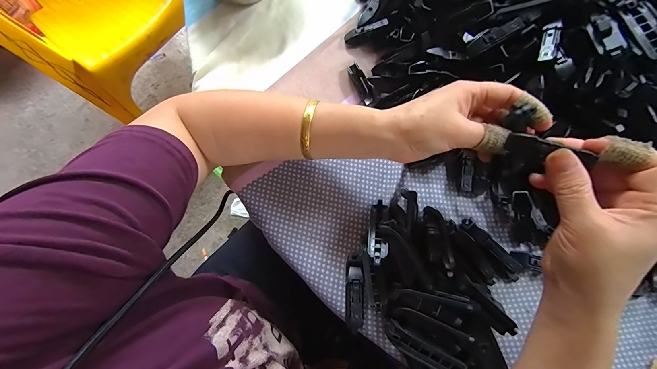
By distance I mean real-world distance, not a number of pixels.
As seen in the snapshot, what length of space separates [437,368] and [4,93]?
2074 mm

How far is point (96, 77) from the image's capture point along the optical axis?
0.896 meters

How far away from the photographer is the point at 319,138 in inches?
9.87

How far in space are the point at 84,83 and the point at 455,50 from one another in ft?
3.578

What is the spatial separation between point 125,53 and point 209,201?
560 mm

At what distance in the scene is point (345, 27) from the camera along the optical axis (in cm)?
35.3

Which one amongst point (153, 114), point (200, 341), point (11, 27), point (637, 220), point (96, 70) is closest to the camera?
point (637, 220)

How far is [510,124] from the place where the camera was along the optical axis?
221 millimetres

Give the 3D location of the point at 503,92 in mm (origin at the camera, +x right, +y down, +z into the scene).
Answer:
(138, -73, 224)

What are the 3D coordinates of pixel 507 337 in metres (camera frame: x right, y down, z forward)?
(0.175, 0.150, 0.280)

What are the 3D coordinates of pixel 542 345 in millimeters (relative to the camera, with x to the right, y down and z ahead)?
(165, 124, 221)

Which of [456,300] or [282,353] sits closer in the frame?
[456,300]

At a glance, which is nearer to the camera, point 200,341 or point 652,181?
point 652,181

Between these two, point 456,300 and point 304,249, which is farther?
point 304,249

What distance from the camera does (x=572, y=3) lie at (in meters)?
0.268

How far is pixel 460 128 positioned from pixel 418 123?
0.101 ft

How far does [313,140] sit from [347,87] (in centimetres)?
12.2

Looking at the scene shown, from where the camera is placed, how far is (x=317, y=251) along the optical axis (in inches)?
11.78

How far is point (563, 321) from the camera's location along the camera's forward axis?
20.4 centimetres

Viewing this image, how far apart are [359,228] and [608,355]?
20.4 centimetres

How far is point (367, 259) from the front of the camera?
280 mm

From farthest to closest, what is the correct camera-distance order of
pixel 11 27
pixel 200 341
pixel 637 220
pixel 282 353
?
pixel 11 27 > pixel 282 353 > pixel 200 341 > pixel 637 220

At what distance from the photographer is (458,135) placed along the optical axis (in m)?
0.217
